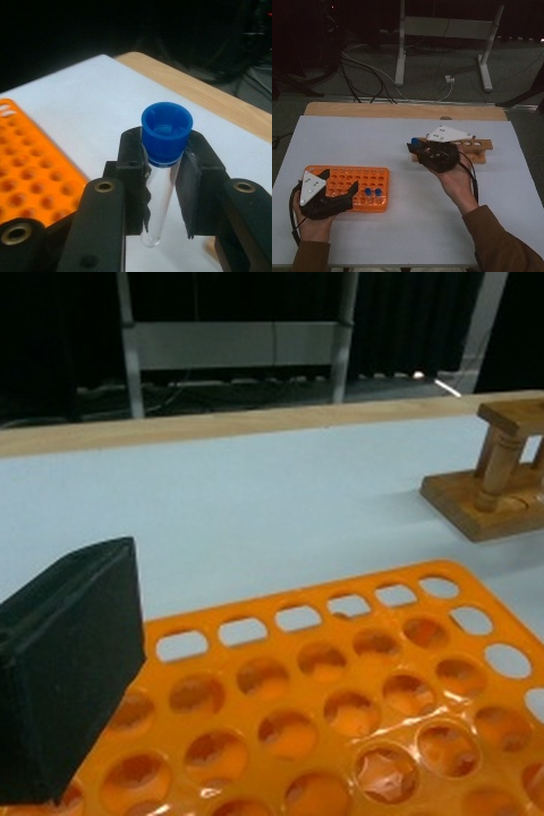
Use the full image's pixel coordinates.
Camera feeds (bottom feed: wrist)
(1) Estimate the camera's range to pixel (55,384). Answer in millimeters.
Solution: 1581 millimeters.
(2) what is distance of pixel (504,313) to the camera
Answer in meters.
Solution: Close to 1.382 meters.
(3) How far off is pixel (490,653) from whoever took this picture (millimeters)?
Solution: Roughly 245 millimeters from the viewpoint.
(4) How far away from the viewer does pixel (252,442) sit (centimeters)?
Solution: 42.4 centimeters, roughly.
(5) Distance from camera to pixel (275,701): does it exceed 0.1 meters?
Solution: yes
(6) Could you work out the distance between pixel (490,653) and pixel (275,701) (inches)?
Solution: About 5.5 inches apart.
